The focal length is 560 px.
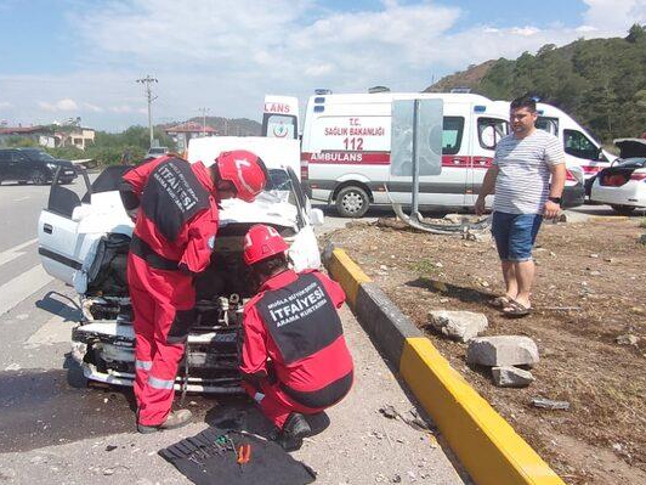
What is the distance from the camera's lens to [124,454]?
302 centimetres

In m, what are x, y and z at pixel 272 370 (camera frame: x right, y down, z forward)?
(-0.29, 0.74, 3.23)

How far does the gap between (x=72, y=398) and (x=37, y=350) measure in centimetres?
111

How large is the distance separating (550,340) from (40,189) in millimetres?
25083

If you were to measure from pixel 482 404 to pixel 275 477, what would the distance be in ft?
3.91

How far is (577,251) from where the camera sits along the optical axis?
813 cm

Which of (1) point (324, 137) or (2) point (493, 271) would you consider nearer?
(2) point (493, 271)

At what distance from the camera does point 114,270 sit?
392 centimetres

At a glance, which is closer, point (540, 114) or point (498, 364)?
point (498, 364)

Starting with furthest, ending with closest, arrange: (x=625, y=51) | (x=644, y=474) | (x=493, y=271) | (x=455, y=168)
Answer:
(x=625, y=51) > (x=455, y=168) > (x=493, y=271) > (x=644, y=474)

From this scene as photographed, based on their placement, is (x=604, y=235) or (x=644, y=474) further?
(x=604, y=235)

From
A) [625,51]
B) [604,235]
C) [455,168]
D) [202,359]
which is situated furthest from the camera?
[625,51]

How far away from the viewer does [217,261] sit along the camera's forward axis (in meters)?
3.93

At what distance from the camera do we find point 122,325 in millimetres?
3560

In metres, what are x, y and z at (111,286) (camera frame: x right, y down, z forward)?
(-1.52, 0.31, 3.95)

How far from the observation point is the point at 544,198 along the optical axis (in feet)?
15.8

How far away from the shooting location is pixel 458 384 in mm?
3300

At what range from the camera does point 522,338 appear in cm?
380

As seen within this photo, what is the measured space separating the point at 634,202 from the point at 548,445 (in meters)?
11.4

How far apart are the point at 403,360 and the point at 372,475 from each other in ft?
4.09

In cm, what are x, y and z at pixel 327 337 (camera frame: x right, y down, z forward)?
(2, 52, 306)

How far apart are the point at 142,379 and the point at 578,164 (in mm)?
12789

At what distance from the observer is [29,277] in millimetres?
7093
